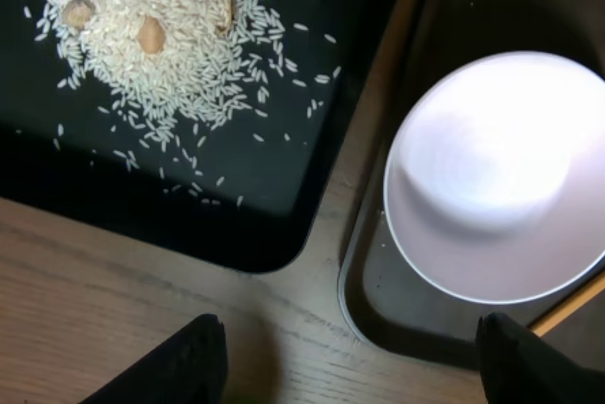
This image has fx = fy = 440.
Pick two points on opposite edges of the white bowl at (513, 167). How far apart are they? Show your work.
Physical size ≈ 12.0 cm
Opposite edges: (511, 53), (511, 302)
Size in the image = 302 − 53 = 249 px
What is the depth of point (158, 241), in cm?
20.6
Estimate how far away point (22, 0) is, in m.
0.21
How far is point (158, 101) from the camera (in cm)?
22.9
